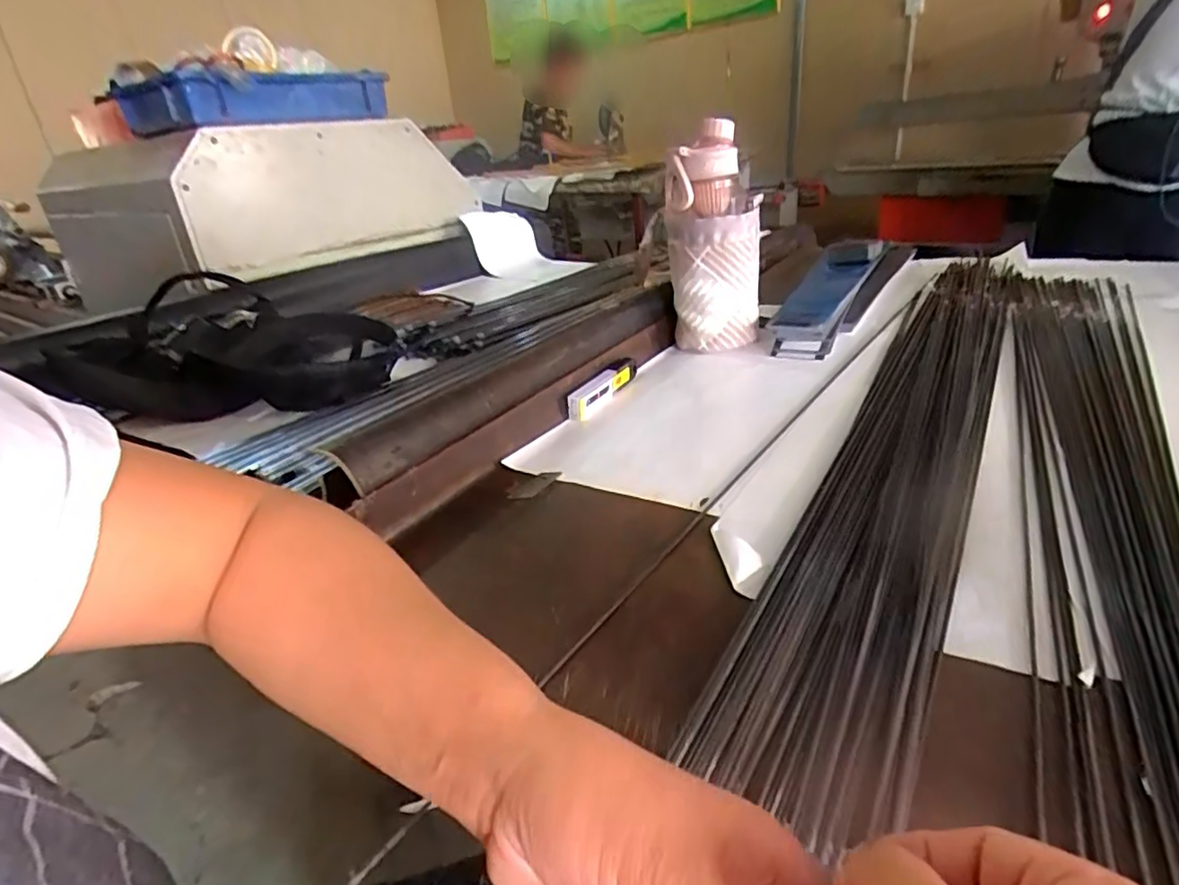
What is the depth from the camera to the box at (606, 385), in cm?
65.5
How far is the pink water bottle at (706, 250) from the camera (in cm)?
72.2
